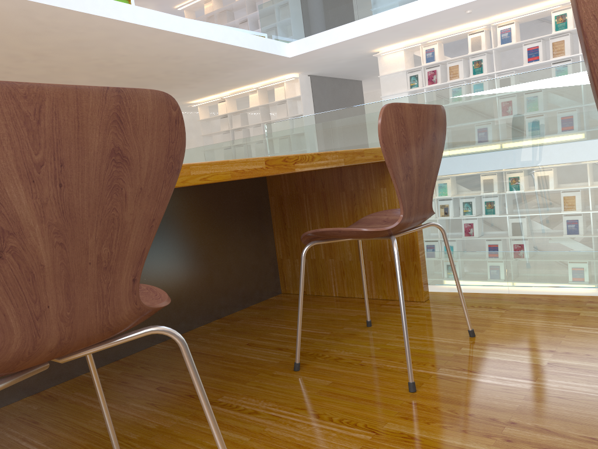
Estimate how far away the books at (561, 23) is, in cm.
680.2
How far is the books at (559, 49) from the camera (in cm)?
687.0
